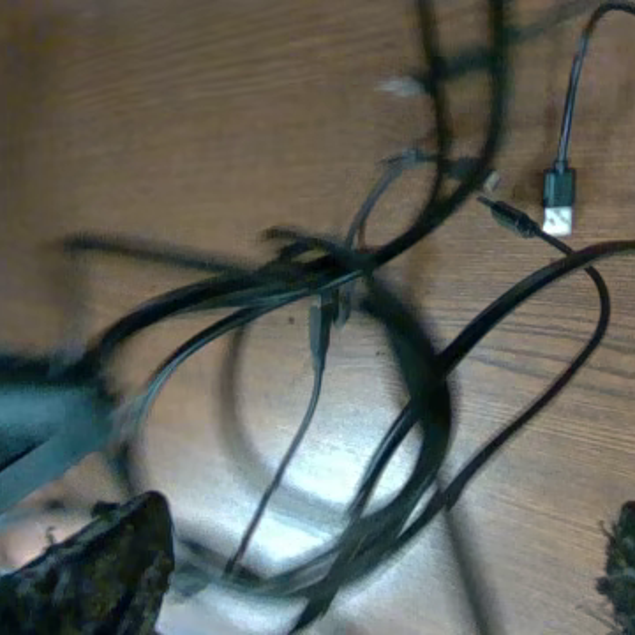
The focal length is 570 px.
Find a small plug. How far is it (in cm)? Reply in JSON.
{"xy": [561, 175], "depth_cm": 25.7}
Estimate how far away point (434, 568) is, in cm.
33.7
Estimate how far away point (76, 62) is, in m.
0.504
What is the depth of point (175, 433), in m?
0.487
